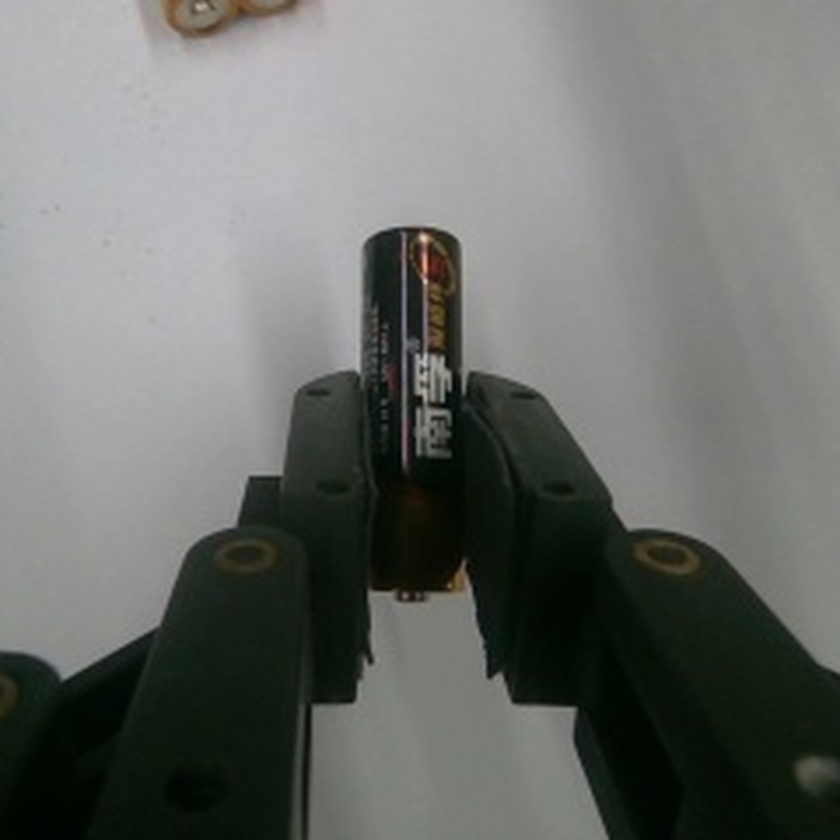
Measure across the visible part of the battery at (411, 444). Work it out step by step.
Physical size: about 4.9 cm
Endpoints: (411, 229), (411, 600)
Size in pixels = 600 - 229 = 371 px
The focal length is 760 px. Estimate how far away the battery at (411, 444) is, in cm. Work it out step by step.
Distance = focal length * physical size / size in pixels = 760 * 4.9 / 371 = 10.0 cm
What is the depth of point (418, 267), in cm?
10.2
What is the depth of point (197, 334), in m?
0.139
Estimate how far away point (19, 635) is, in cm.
13.1
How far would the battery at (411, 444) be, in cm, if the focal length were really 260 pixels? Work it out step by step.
Distance = focal length * physical size / size in pixels = 260 * 4.9 / 371 = 3.4 cm
